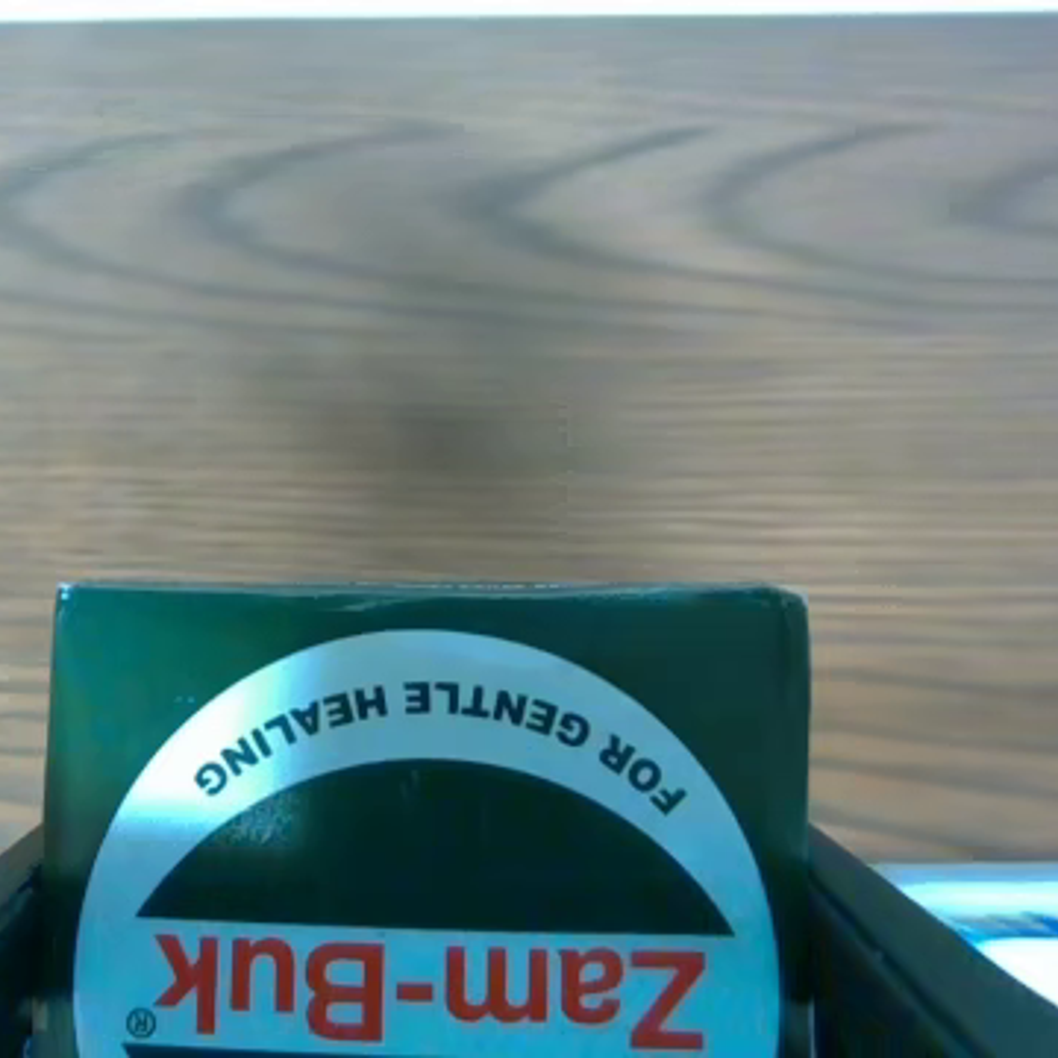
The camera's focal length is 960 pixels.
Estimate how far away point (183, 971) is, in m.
0.07
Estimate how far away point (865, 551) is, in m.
0.33
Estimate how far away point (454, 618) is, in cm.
7.7
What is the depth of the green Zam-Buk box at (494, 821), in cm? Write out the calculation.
Real size ~ 6.1 cm
Opposite edges: (45, 821), (803, 821)
Size in the image = 803 - 45 = 758 px
Distance = focal length * real size / size in the image = 960 * 6.1 / 758 = 7.7 cm
